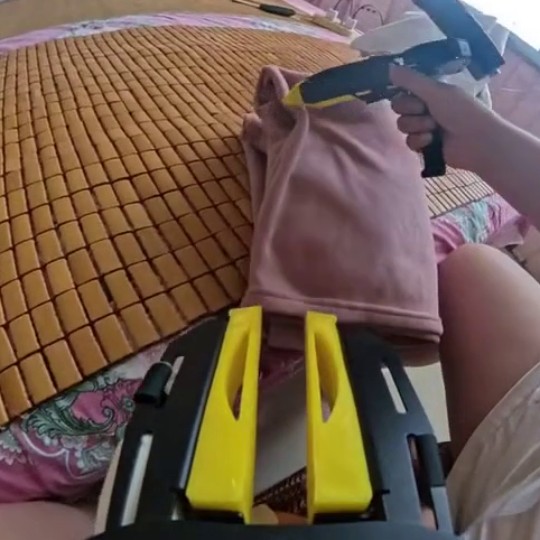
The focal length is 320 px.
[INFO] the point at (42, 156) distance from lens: 328 millimeters
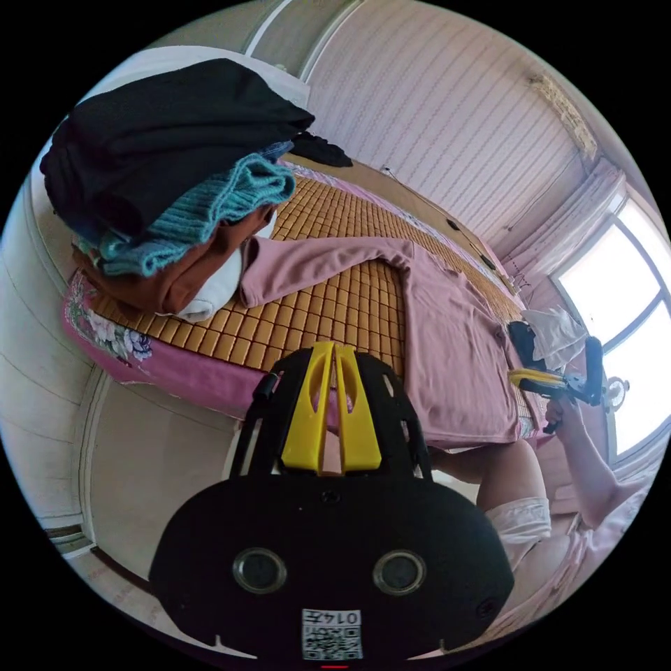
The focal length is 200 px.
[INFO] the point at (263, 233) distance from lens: 342 millimeters
